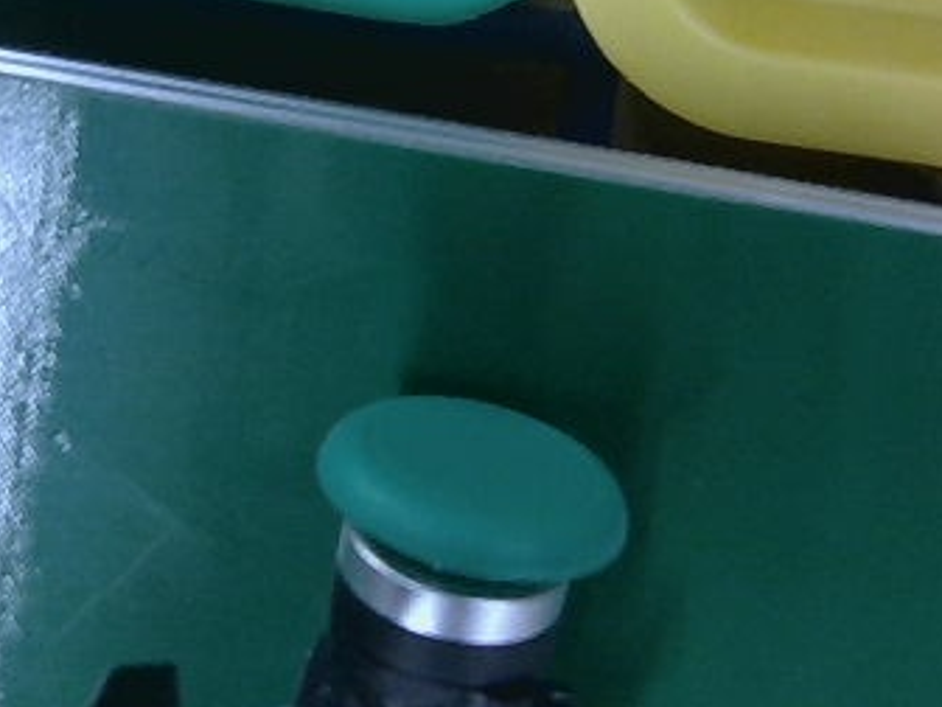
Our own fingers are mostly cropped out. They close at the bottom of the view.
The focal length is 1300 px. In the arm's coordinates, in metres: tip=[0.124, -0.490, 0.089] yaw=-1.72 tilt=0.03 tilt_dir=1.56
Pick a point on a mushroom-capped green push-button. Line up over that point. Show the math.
Mushroom-capped green push-button: at (475, 489)
Where the gripper would land: (565, 666)
Gap right in the picture ≈ -0.010 m
Gap up in the picture ≈ 0.023 m
Picture right, in the arm's axes = (cos(yaw), sin(yaw)) = (cos(-1.72), sin(-1.72)) = (-0.149, -0.989)
Picture up, in the arm's axes = (-sin(yaw), cos(yaw)) = (0.989, -0.149)
Move = gap right × picture right + gap up × picture up = -0.010 × (-0.149, -0.989) + 0.023 × (0.989, -0.149) = (0.024, 0.006) m
Goal = tip + move = (0.124, -0.490) + (0.024, 0.006) = (0.148, -0.484) m
Length of the move = √(0.024² + 0.006²) = 0.025 m
Lined up before moving (within 0.02 m)? 0.025 ≥ 0.02, so no
